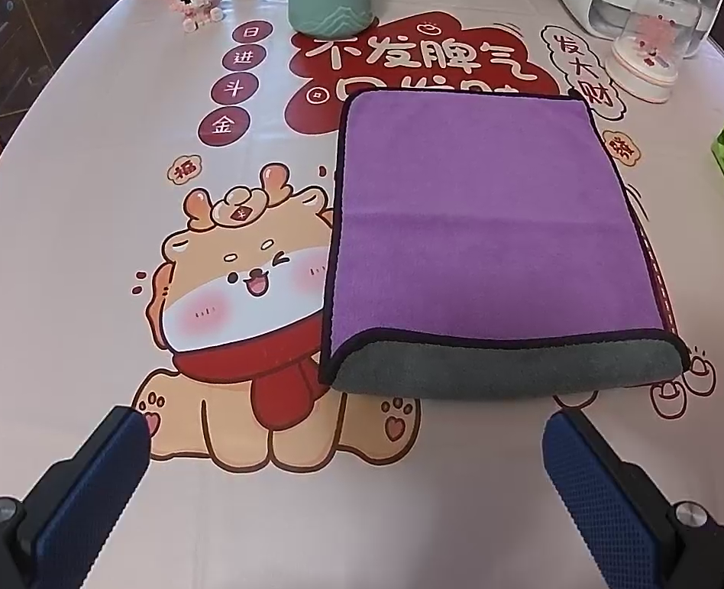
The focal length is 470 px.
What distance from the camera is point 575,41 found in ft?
1.89

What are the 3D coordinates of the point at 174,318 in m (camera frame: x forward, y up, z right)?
(0.352, -0.020, -0.148)

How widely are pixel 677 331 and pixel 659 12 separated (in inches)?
15.84

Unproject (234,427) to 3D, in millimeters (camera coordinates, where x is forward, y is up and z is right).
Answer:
(312, -94, -88)

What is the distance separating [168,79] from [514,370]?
0.51 metres

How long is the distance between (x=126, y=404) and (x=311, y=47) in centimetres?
46.6

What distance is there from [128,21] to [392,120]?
1.644ft

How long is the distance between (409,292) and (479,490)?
0.514 feet

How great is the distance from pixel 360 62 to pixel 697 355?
0.48 metres

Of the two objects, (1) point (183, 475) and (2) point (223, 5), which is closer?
(1) point (183, 475)

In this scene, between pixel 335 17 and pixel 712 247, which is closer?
pixel 712 247

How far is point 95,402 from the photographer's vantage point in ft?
1.03

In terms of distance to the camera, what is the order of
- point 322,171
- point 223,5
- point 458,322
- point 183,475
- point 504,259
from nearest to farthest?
point 183,475 < point 458,322 < point 504,259 < point 322,171 < point 223,5

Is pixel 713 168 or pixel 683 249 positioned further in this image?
pixel 713 168

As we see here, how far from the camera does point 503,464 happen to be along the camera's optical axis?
0.992 ft

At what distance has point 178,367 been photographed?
1.090 feet

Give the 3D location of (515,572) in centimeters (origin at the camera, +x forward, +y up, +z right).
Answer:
(26.6, -18.8, 10.5)

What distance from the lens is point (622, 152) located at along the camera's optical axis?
458mm

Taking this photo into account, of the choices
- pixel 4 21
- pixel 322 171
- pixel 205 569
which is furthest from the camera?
pixel 4 21

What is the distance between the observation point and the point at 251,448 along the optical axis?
306 millimetres

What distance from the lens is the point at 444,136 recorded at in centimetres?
44.7

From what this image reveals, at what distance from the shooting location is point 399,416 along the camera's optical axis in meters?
0.32

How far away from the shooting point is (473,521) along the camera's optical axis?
0.28 meters
